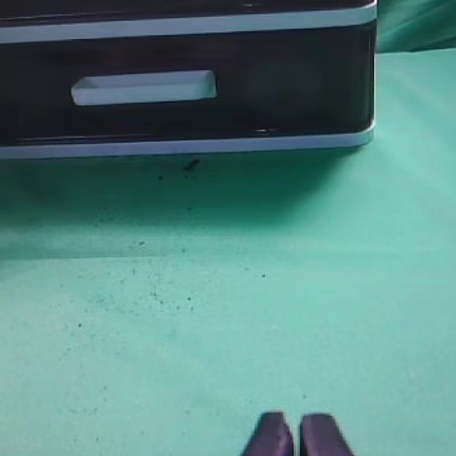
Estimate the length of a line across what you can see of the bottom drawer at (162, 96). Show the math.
Real size ≈ 8.5 cm
Endpoints: (159, 38), (166, 151)
Size in pixels = √((166 - 159)² + (151 - 38)²) = 113 px
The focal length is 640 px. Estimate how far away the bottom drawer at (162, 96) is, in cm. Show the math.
Depth = focal length · real size / size in pixels = 640 · 8.5 / 113 = 48.1 cm
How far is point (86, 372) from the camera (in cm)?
32.3
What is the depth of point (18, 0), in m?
0.447
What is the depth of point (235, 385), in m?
0.307
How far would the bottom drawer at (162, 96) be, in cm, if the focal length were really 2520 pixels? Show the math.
Depth = focal length · real size / size in pixels = 2520 · 8.5 / 113 = 189.6 cm
